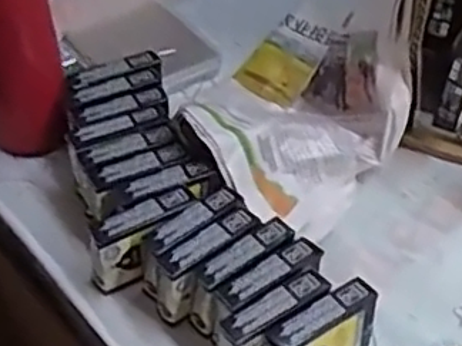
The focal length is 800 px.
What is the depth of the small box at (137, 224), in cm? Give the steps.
Edges: (179, 187), (109, 293)
Real size ≈ 8.4 cm
Size in the image = √((179 - 109)² + (293 - 187)²) = 127 px
Distance from the camera = focal length × real size / size in the image = 800 × 8.4 / 127 = 52.9 cm
